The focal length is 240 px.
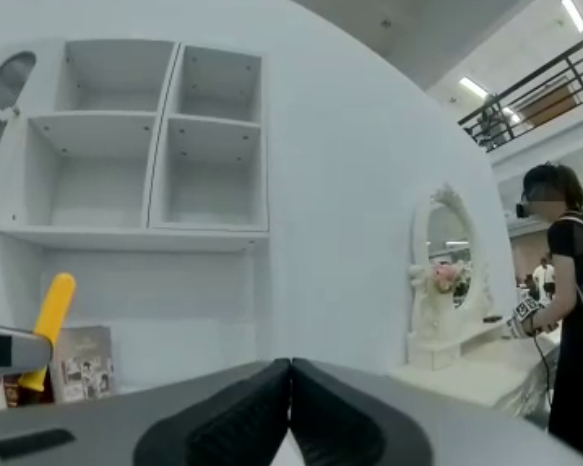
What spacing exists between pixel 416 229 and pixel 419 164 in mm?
424

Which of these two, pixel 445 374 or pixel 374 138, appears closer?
pixel 445 374

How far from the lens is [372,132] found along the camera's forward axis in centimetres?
119.2

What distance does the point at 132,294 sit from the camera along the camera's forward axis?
26.84 inches

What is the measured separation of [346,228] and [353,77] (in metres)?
0.932

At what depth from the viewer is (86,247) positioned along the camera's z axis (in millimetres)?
628

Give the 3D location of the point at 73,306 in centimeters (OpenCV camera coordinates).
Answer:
(-68.3, 22.6, 60.0)

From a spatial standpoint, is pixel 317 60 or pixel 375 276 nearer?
pixel 375 276

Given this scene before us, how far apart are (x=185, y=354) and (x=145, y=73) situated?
39.83 inches

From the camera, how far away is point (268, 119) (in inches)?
27.56

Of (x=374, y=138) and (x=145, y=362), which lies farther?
(x=374, y=138)

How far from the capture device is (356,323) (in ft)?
3.015

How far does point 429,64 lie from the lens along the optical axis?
3.954 meters

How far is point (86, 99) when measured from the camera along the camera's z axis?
72.9 cm

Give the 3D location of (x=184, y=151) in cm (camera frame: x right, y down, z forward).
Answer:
(-36.0, -27.5, 76.6)

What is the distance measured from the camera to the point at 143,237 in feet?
1.812

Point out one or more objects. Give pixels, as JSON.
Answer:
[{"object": "screwdriver", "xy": [54, 309]}]

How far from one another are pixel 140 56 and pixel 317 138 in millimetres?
768
